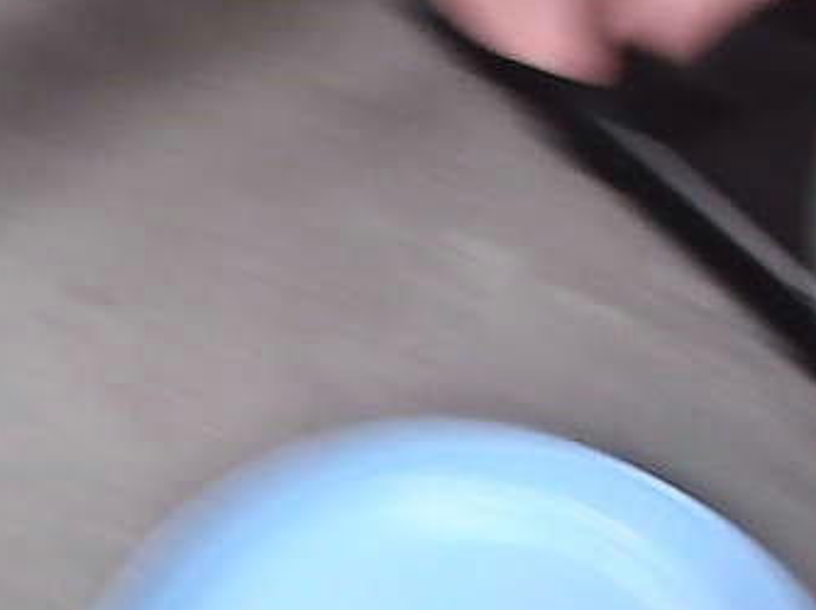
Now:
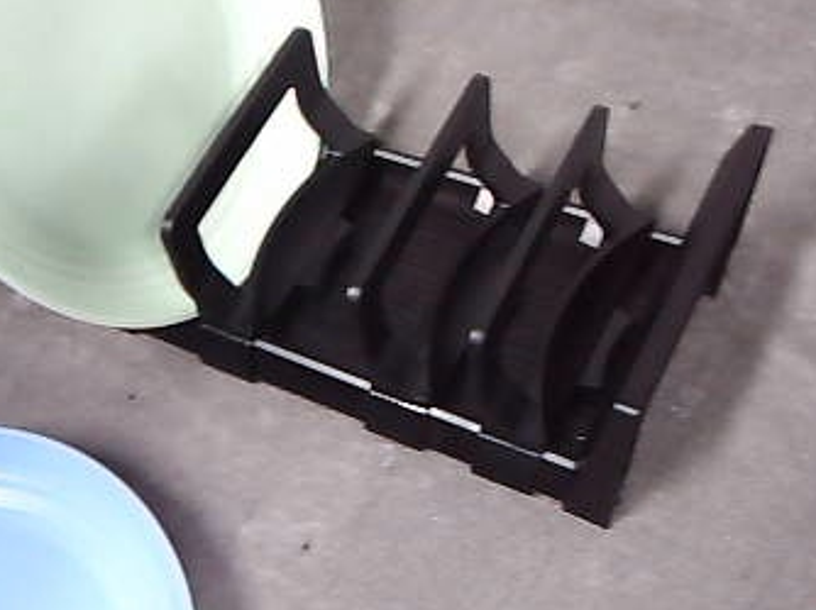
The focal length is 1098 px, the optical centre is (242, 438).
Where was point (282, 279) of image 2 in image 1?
out of view
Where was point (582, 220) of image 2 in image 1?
out of view
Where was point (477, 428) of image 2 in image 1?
out of view
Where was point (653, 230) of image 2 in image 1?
out of view
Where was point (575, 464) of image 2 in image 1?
out of view
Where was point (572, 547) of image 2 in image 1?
out of view
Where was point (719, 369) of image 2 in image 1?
out of view
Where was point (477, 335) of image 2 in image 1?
out of view
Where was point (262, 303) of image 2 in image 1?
out of view
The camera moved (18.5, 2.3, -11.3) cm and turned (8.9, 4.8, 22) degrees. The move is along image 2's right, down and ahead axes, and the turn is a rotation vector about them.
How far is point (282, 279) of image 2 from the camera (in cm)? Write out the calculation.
Same point in image 1: out of view, so can't triangulate
Estimated depth ≈ 42.4 cm
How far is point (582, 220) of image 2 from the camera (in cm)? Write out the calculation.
Same point in image 1: out of view, so can't triangulate
Estimated depth ≈ 41.5 cm
